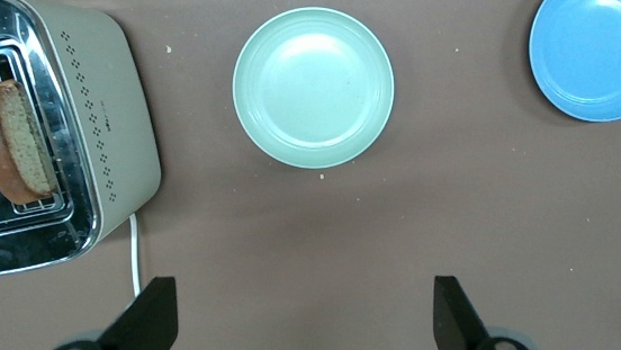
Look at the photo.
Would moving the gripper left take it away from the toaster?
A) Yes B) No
B)
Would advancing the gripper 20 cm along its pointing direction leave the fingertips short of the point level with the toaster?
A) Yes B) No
A)
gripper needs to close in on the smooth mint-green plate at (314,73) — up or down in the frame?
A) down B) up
B)
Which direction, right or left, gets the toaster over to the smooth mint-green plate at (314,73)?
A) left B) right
B)
